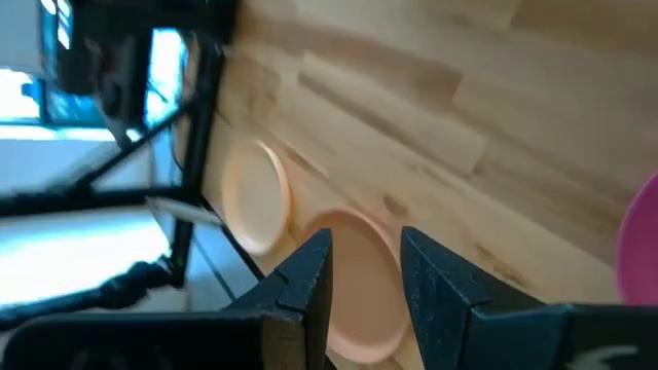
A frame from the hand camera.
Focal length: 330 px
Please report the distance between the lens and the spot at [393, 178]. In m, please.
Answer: 0.369
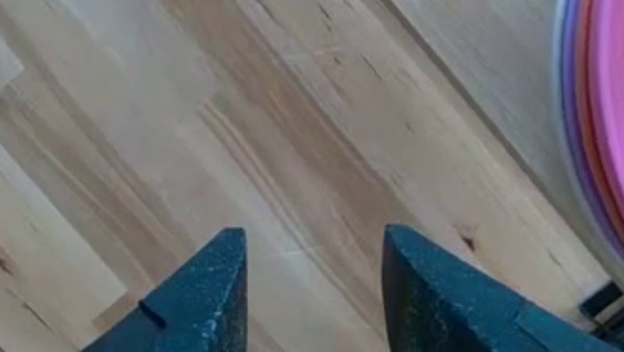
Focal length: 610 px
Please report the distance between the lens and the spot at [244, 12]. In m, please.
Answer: 0.360
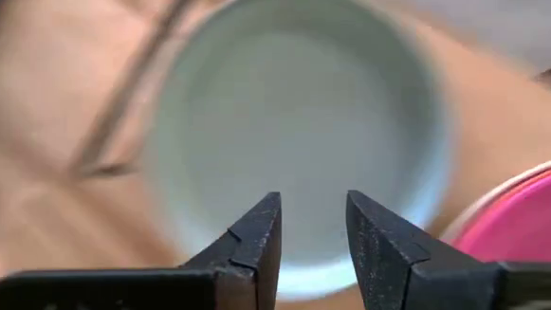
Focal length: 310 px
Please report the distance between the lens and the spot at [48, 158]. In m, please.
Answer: 0.430
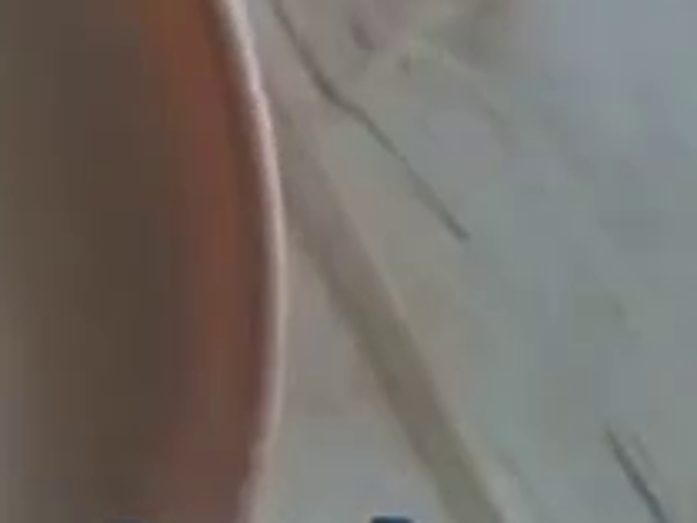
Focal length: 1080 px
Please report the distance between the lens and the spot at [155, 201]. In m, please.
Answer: 0.122
